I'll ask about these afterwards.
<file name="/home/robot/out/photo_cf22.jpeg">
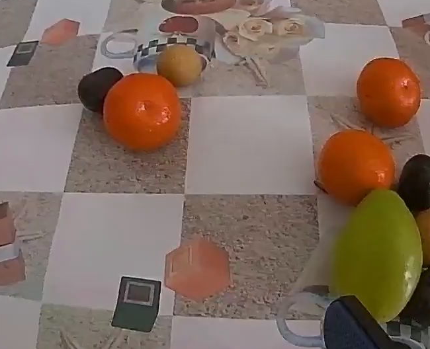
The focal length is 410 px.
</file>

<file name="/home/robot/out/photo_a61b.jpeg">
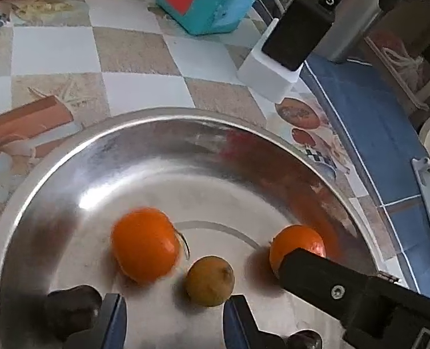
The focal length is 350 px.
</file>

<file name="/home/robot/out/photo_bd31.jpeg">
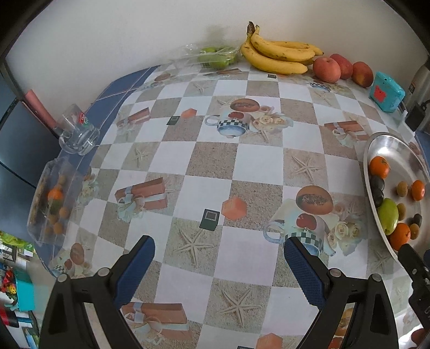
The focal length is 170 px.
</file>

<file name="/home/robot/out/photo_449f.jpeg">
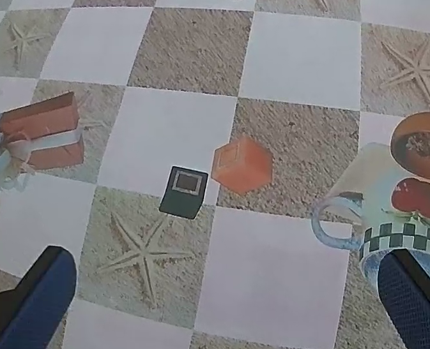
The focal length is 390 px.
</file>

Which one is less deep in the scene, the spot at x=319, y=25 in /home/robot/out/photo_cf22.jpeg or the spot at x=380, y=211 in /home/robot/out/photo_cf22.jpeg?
spot at x=380, y=211 in /home/robot/out/photo_cf22.jpeg

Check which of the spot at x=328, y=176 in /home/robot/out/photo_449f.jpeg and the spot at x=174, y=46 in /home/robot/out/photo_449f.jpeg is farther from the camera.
spot at x=174, y=46 in /home/robot/out/photo_449f.jpeg

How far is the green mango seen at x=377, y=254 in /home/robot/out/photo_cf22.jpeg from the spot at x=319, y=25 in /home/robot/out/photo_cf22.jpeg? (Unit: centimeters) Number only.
16.6

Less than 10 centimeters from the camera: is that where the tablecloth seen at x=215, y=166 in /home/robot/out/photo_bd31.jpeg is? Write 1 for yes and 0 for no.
0

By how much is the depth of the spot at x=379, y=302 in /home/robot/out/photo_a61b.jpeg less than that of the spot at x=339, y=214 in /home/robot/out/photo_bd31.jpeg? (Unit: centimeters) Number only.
9.1

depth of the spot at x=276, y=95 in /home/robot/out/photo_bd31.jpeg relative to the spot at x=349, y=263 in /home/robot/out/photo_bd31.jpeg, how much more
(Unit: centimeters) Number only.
15.4

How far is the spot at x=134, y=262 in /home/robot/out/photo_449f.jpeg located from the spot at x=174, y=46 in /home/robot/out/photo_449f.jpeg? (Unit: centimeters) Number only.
12.7

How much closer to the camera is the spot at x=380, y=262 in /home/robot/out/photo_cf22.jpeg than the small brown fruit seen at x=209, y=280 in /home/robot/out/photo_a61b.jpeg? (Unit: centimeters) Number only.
2.4

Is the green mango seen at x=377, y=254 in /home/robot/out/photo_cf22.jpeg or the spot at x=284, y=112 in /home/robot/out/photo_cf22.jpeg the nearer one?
green mango seen at x=377, y=254 in /home/robot/out/photo_cf22.jpeg

